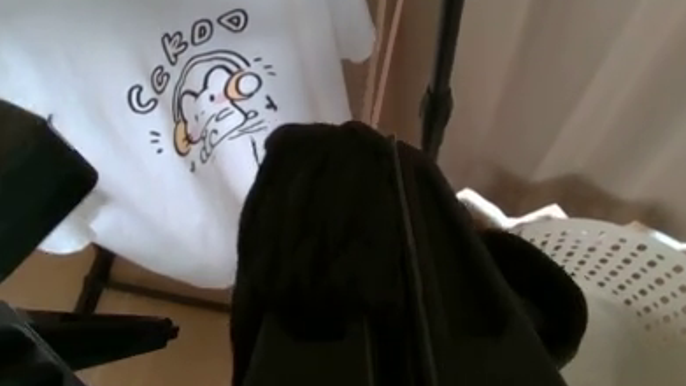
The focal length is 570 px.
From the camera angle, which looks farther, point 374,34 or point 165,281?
point 165,281

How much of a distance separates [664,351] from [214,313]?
0.97 m

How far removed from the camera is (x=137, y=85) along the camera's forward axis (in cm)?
61.5

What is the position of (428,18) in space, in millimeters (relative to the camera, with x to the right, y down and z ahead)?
(129, -262, 859)

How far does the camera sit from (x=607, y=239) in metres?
1.13

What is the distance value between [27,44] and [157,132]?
0.604 feet

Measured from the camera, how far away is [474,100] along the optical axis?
103.0cm

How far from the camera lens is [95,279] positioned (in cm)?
135.4

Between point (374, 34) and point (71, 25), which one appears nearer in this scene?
point (71, 25)

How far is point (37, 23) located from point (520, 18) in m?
0.65

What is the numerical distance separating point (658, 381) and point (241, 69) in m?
1.02

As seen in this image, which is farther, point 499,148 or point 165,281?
point 165,281

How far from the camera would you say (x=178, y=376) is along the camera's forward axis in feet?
4.25

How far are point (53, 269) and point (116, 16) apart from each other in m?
1.07

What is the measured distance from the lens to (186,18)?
0.61 metres

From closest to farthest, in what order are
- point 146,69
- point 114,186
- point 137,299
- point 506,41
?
point 146,69, point 114,186, point 506,41, point 137,299

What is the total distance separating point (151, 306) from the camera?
1.35m

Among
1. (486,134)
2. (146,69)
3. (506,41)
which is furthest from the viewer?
(486,134)

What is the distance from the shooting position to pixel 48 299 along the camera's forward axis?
1.39m

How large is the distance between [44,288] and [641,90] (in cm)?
136.5

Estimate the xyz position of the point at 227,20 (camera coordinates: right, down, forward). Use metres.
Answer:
(-0.131, -0.195, 0.641)

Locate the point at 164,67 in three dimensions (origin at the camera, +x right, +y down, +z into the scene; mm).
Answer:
(-199, -139, 631)

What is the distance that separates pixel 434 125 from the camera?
61.8 centimetres
